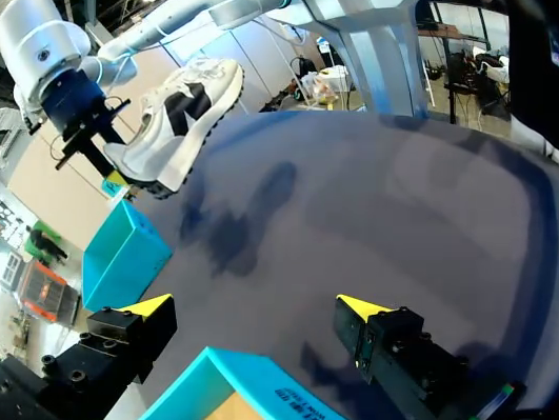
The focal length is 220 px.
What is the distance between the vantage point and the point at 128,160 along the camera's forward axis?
0.774 feet

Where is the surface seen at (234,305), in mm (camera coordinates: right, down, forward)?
(-84, 184, 393)

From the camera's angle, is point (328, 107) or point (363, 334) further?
point (328, 107)

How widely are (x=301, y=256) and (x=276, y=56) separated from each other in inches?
118.89

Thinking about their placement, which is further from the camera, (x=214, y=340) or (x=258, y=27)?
(x=258, y=27)

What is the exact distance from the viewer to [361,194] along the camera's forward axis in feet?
1.39

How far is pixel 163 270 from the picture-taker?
0.55 metres

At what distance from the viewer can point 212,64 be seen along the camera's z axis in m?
0.31

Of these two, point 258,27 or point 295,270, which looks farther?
point 258,27

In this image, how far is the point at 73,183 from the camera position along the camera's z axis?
166.6 cm

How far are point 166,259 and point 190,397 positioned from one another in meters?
0.43

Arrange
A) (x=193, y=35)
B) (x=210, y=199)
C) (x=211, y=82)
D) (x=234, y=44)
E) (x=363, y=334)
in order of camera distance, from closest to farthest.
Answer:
(x=363, y=334) → (x=211, y=82) → (x=210, y=199) → (x=193, y=35) → (x=234, y=44)

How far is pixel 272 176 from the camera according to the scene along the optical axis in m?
0.59

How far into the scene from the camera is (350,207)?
0.42 meters

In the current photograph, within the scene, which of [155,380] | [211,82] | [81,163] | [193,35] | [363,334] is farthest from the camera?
[81,163]

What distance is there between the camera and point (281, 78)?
106.46 inches

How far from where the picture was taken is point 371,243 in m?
0.35

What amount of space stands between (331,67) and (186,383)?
3011 millimetres

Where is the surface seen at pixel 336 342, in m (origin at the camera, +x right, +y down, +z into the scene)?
(0.089, 0.193, 0.279)

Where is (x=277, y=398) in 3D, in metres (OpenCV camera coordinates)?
(0.004, 0.204, 0.178)

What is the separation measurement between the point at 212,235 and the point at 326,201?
29.8 centimetres

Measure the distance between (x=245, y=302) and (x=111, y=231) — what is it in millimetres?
703

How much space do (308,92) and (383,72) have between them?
6.400 ft
